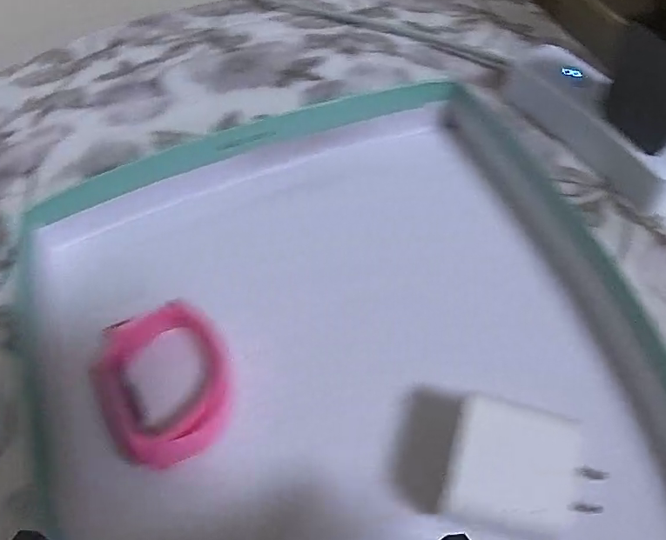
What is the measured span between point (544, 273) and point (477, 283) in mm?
33

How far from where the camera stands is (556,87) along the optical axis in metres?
0.272

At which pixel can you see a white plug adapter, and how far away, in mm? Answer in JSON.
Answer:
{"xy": [488, 463], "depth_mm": 150}

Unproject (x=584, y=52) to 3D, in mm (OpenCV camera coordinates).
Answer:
(194, -173, 354)

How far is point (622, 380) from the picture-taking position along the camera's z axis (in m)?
0.194

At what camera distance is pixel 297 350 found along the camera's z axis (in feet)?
0.676

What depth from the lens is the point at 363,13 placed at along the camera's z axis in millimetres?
377

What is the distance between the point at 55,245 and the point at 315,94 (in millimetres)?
171

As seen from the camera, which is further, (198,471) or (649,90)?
(649,90)

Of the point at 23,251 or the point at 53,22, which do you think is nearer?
the point at 23,251

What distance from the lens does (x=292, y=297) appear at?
0.221m

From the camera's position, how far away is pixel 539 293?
220 millimetres

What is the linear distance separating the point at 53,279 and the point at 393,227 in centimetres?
16.2

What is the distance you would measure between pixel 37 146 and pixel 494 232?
0.901 ft

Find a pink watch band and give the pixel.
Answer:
(161, 380)

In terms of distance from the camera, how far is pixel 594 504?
16.6 centimetres

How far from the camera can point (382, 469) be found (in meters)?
0.177

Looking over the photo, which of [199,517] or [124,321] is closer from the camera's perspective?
[199,517]

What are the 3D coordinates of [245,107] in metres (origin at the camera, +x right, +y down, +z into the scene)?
(-0.048, -0.098, 0.307)
